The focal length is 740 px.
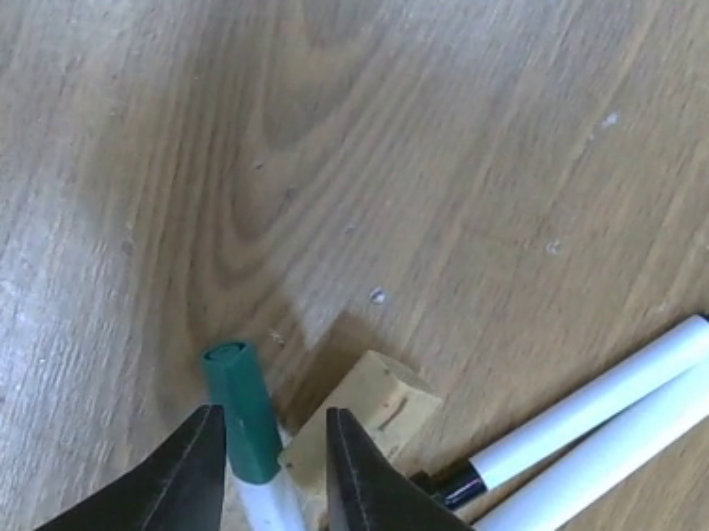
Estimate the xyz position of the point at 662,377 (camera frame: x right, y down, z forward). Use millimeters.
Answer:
(75, 27, 182)

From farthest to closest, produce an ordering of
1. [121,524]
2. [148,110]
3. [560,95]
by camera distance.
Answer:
[560,95]
[148,110]
[121,524]

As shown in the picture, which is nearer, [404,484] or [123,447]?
[404,484]

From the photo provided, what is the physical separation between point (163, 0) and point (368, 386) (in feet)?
0.29

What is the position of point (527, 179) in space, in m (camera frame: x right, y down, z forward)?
(0.038, -0.019, 0.170)

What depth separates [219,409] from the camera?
0.14 meters

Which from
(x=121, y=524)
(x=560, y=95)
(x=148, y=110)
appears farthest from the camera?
(x=560, y=95)

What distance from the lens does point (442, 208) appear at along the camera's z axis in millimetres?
167

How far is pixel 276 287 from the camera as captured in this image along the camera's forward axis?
162 mm

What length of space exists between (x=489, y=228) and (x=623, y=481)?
0.270 feet

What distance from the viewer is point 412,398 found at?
0.529 ft

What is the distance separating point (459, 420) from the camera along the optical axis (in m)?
0.18

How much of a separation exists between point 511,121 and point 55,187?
9.7cm

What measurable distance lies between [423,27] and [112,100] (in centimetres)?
6.5

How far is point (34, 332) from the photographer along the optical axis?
5.95 inches

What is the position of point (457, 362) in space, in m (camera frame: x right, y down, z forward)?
(0.024, 0.023, 0.177)

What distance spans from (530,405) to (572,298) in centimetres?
2.8

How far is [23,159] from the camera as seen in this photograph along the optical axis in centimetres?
14.3

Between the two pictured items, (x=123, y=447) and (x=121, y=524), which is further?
(x=123, y=447)

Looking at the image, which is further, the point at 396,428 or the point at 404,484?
the point at 396,428

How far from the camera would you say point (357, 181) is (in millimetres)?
161

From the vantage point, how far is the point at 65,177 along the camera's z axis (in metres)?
0.15

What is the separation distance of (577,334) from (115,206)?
11.2cm
